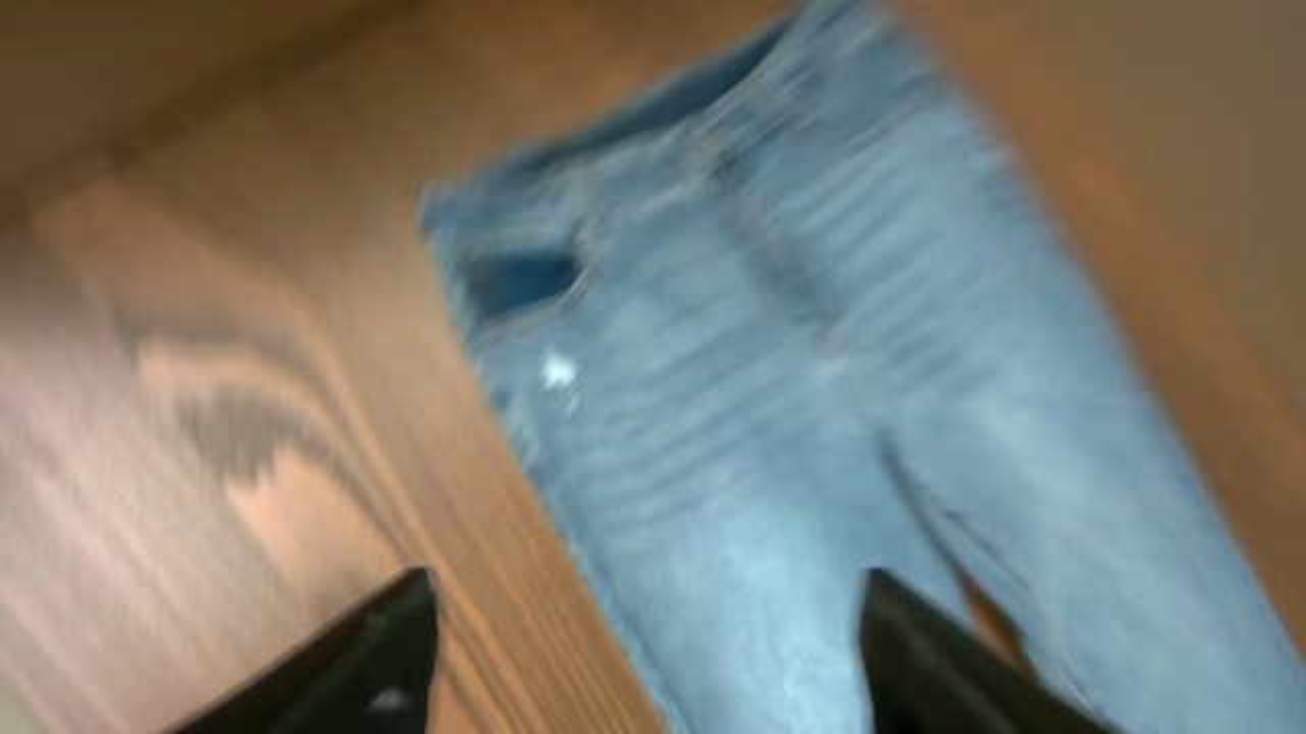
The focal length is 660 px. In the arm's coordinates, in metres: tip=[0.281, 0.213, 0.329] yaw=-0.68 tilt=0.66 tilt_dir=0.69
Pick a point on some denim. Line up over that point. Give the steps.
Denim: at (813, 386)
Where the gripper would land: (569, 516)
Error right in the image ≈ 0.169 m
Error up in the image ≈ 0.092 m
Image right, in the arm's axes = (cos(yaw), sin(yaw)) = (cos(-0.68), sin(-0.68)) = (0.778, -0.629)
Image up, in the arm's axes = (-sin(yaw), cos(yaw)) = (0.629, 0.778)
Move = error right * image right + error up * image up = 0.169 * (0.778, -0.629) + 0.092 * (0.629, 0.778) = (0.189, -0.035) m
Target = tip + move = (0.281, 0.213) + (0.189, -0.035) = (0.470, 0.178) m
Distance to move = sqrt(0.189^2 + (-0.035)^2) = 0.192 m
Already lined up (within 0.02 m)? 0.192 >= 0.02, so no
